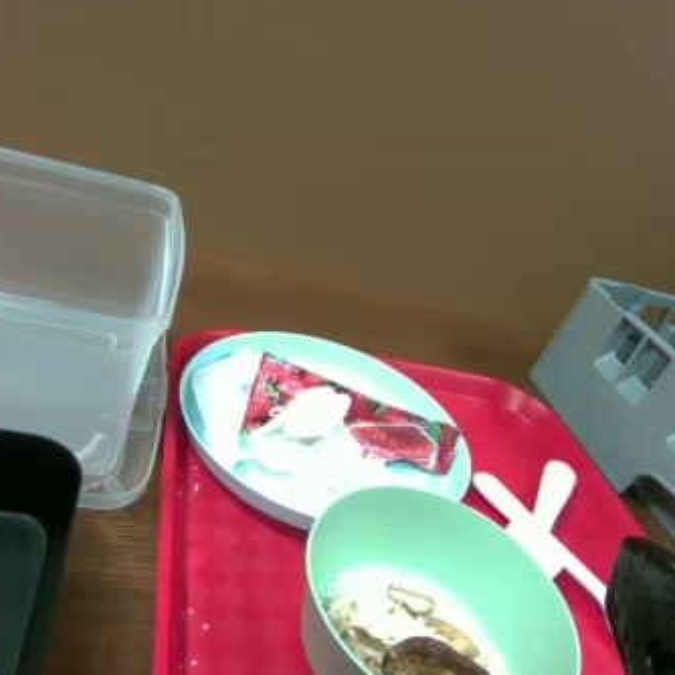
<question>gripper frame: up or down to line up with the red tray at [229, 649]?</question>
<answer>Down.</answer>
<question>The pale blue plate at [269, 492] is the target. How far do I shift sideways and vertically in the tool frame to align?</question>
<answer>Left by 1.4 centimeters and down by 15.6 centimeters.</answer>
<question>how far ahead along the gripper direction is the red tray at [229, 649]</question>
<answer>11.8 centimeters.</answer>
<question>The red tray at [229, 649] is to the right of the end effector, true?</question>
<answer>No.</answer>
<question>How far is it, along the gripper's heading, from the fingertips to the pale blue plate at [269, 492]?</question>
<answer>20.9 centimeters.</answer>
